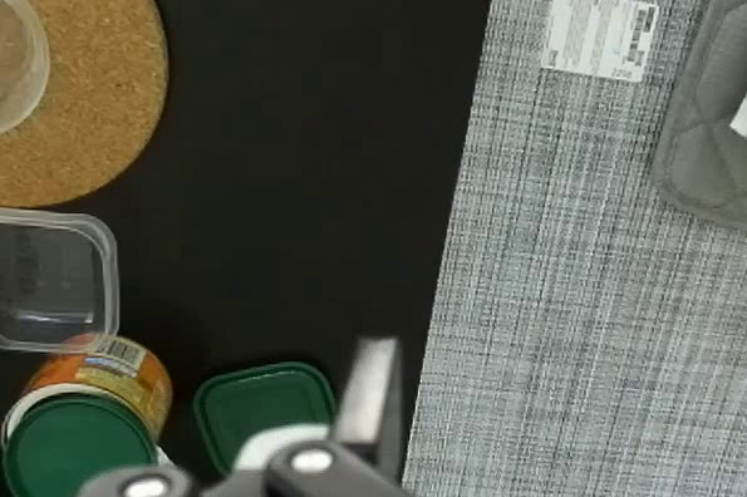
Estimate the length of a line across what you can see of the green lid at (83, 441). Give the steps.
True size ≈ 8.8 cm
Endpoints: (10, 488), (130, 412)
Size in pixels = sqrt((130 - 10)^2 + (488 - 412)^2) = 142 px
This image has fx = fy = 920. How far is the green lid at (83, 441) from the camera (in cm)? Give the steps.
Distance from the camera = focal length * true size / size in pixels = 920 * 8.8 / 142 = 57.0 cm
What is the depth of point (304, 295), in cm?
58.3
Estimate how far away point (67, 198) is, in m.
0.532
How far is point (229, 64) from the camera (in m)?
0.514
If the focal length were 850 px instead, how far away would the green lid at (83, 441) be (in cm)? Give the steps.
Distance from the camera = focal length * true size / size in pixels = 850 * 8.8 / 142 = 52.7 cm
